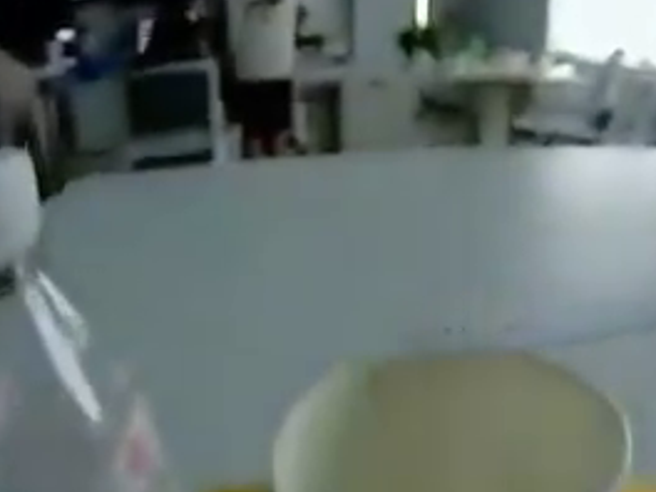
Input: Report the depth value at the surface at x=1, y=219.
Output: 9.3 centimetres
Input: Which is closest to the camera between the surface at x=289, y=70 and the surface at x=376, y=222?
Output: The surface at x=376, y=222
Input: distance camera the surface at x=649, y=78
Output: 190.1 centimetres
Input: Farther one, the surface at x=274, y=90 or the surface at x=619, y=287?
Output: The surface at x=274, y=90
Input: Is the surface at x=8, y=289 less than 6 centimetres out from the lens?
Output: No
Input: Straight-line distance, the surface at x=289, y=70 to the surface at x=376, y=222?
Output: 197.5 centimetres
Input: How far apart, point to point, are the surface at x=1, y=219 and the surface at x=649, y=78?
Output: 242.2 centimetres
